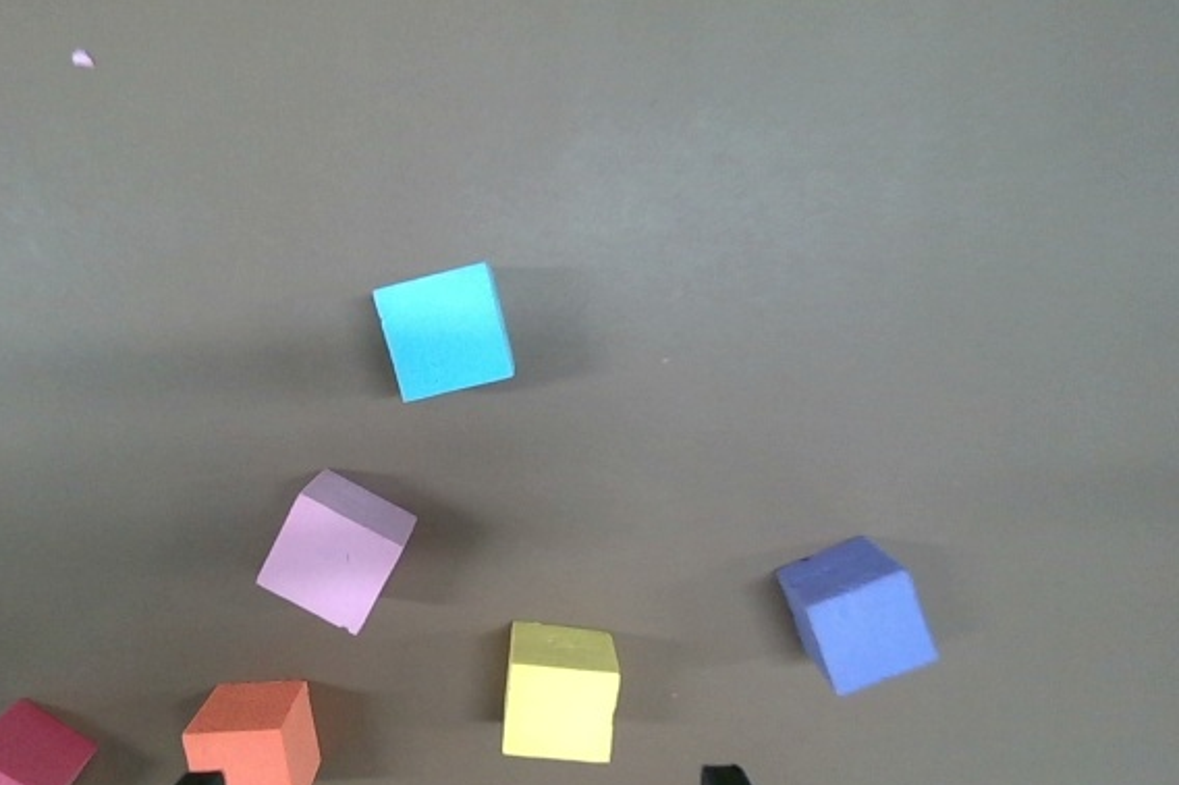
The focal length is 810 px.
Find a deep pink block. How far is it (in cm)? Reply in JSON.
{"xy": [5, 781], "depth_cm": 47.5}
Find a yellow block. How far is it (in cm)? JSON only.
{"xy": [563, 680], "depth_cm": 45.4}
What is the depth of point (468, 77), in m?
0.43
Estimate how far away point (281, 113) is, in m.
0.43
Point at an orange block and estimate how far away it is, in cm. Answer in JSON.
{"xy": [254, 732], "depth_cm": 46.4}
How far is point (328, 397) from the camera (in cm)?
47.5
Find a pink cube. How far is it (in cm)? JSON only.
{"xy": [341, 538], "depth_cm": 43.5}
